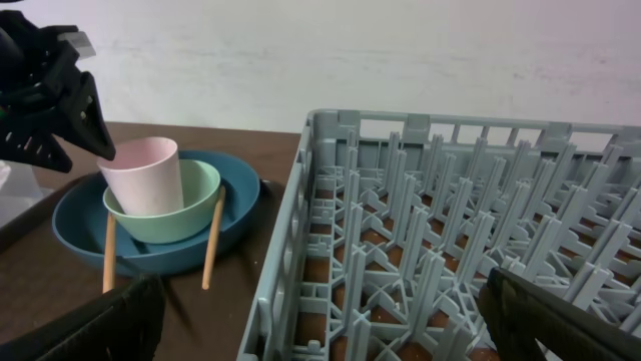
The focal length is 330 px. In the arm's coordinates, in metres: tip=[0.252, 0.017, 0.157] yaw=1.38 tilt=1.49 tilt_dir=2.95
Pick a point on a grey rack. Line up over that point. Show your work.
Grey rack: pixel (417, 210)
Spot straight below the gripper: below the picture
Error right in the picture ≈ 0.080 m
Error up in the picture ≈ 0.155 m
Picture right, in the arm's axes = (cos(yaw), sin(yaw)) = (cos(1.38), sin(1.38)) = (0.190, 0.982)
Picture up, in the arm's axes = (-sin(yaw), cos(yaw)) = (-0.982, 0.190)
Move = error right × picture right + error up × picture up = 0.080 × (0.190, 0.982) + 0.155 × (-0.982, 0.190) = (-0.137, 0.108) m
New position = tip + move = (0.252, 0.017) + (-0.137, 0.108) = (0.115, 0.125) m
Distance to move = √((-0.137)² + 0.108²) = 0.174 m
Lined up before the move (within 0.02 m)? 0.174 ≥ 0.02, so no
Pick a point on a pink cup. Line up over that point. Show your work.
Pink cup: pixel (141, 174)
Spot straight below the gripper: below the picture
Error right in the picture ≈ -0.164 m
Error up in the picture ≈ 0.193 m
Picture right, in the arm's axes = (cos(yaw), sin(yaw)) = (cos(1.38), sin(1.38)) = (0.190, 0.982)
Picture up, in the arm's axes = (-sin(yaw), cos(yaw)) = (-0.982, 0.190)
Move = error right × picture right + error up × picture up = -0.164 × (0.190, 0.982) + 0.193 × (-0.982, 0.190) = (-0.221, -0.124) m
New position = tip + move = (0.252, 0.017) + (-0.221, -0.124) = (0.031, -0.107) m
Distance to move = √((-0.221)² + (-0.124)²) = 0.253 m
Lined up before the move (within 0.02 m)? 0.253 ≥ 0.02, so no
